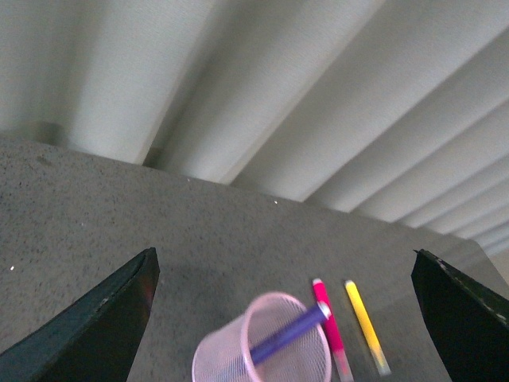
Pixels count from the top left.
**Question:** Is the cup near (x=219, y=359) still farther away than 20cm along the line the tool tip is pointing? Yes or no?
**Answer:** no

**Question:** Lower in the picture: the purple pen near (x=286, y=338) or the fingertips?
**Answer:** the purple pen near (x=286, y=338)

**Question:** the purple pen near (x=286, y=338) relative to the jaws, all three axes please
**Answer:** right: 2.0cm, then down: 17.8cm, then forward: 10.0cm

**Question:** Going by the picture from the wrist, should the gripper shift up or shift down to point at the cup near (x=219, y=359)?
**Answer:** down

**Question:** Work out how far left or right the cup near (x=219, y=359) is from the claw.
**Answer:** left: 3.8cm

